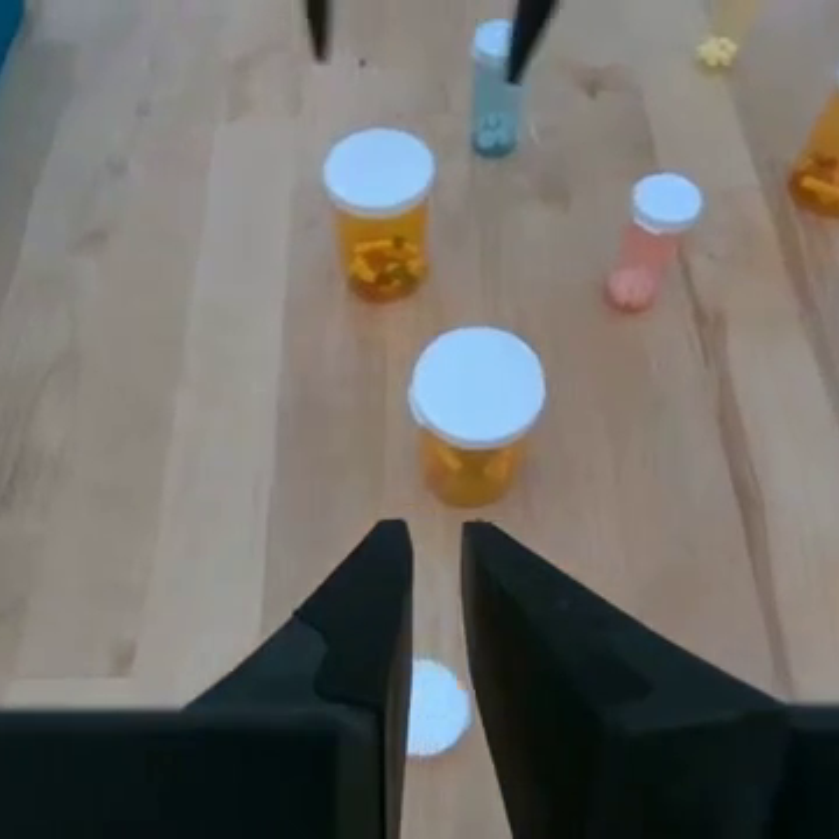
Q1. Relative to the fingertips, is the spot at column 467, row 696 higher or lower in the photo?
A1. In the photo, the spot at column 467, row 696 appears lower than the fingertips.

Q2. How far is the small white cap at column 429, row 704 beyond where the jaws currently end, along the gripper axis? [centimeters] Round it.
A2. The axial distance from the jaws to the small white cap at column 429, row 704 is 8 centimeters.

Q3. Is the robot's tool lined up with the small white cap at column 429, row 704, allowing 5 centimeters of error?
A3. no

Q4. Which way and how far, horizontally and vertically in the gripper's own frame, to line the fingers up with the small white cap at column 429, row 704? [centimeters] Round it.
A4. In the tool frame, pointing the fingers straight at the small white cap at column 429, row 704 calls for a shift of 1 centimeter to the right and 9 centimeters down.

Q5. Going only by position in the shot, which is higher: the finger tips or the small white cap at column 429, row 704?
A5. The finger tips are higher in the shot.

